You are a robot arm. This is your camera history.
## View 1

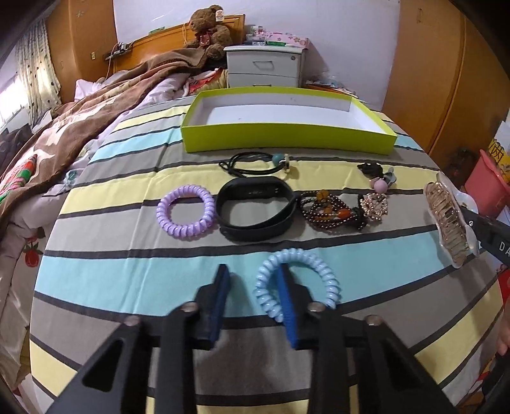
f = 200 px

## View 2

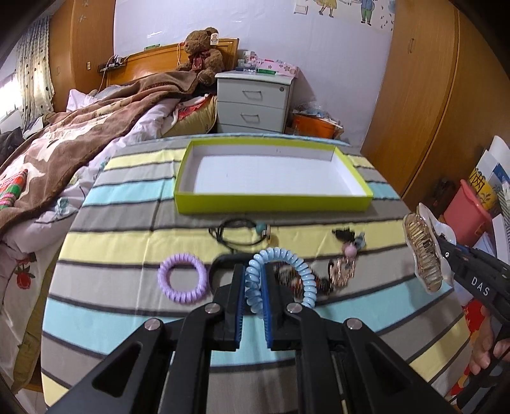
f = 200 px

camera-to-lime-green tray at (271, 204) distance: 0.24 m
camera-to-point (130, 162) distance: 0.32 m
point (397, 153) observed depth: 0.73 m
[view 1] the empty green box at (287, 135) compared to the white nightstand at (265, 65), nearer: the empty green box
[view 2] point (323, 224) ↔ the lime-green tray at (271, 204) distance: 0.07 m
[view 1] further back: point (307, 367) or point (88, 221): point (88, 221)
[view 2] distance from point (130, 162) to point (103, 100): 1.14 m
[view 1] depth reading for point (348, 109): 0.30 m
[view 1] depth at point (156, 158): 0.21 m
